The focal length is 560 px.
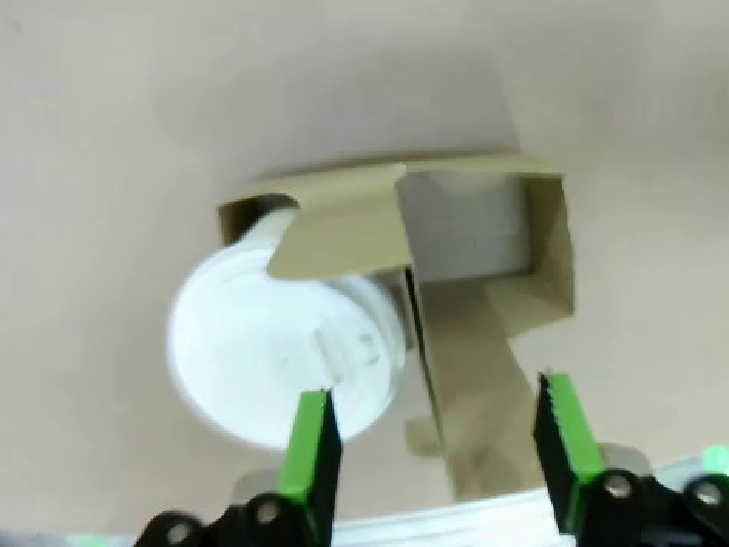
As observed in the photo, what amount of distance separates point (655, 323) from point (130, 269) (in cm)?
40.0

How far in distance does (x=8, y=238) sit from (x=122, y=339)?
0.120 m

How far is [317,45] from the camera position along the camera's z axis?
1.119ft

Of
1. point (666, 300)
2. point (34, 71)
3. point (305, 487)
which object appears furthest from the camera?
point (666, 300)

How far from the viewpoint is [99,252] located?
37.2 cm

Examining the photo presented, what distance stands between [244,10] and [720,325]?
1.446ft

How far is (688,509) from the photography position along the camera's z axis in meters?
0.087

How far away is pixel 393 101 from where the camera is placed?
352 millimetres

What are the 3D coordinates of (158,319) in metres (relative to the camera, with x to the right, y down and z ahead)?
(-0.150, 0.032, 0.386)

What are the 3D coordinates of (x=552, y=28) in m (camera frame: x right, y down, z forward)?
(0.125, -0.167, 0.340)

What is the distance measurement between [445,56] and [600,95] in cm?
11.3

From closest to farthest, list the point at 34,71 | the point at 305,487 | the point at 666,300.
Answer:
1. the point at 305,487
2. the point at 34,71
3. the point at 666,300

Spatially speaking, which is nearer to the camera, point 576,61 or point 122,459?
point 576,61

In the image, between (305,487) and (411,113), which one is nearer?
(305,487)

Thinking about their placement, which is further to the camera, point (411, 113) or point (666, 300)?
point (666, 300)

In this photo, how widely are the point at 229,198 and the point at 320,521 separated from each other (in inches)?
11.18

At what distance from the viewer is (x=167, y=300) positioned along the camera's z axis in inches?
15.06

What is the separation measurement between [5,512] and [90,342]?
0.234 m

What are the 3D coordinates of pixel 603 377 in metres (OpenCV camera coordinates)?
(0.188, 0.083, 0.411)

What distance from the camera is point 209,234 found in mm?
371

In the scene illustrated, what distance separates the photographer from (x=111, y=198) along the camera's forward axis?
36.3 centimetres

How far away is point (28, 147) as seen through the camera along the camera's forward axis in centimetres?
35.0

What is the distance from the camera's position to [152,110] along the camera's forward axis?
1.142 ft
